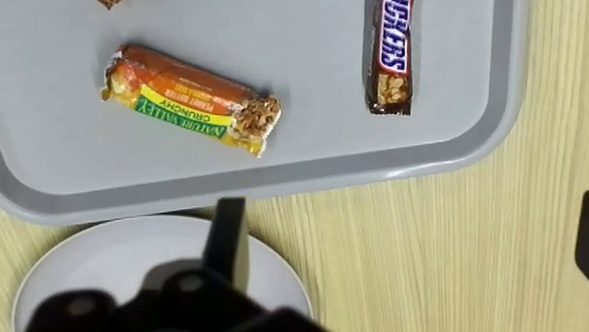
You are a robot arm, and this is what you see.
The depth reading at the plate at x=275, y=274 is 0.545 meters.
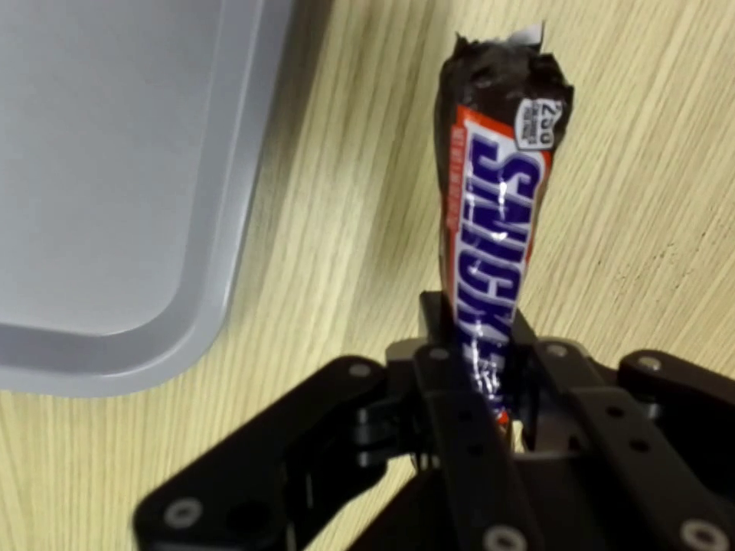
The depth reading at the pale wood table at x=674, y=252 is 0.241 meters.
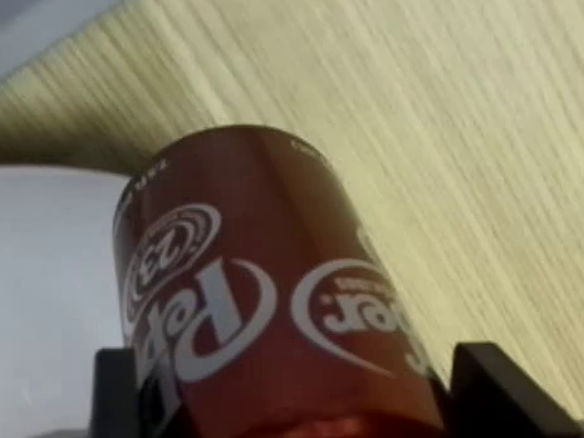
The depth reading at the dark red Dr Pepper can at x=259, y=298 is 0.156 meters.
